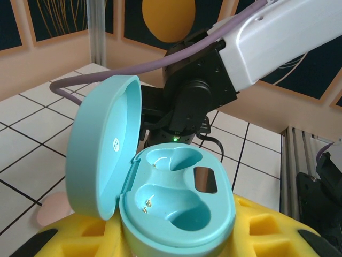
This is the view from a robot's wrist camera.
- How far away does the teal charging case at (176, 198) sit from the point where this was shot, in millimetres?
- 76 mm.
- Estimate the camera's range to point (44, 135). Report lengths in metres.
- 0.469 m.
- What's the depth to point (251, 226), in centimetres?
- 6.9 cm.
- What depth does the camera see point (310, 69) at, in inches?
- 22.6 in.
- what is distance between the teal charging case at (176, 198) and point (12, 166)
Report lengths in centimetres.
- 44.0 cm.
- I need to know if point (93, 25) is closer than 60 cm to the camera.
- Nope.
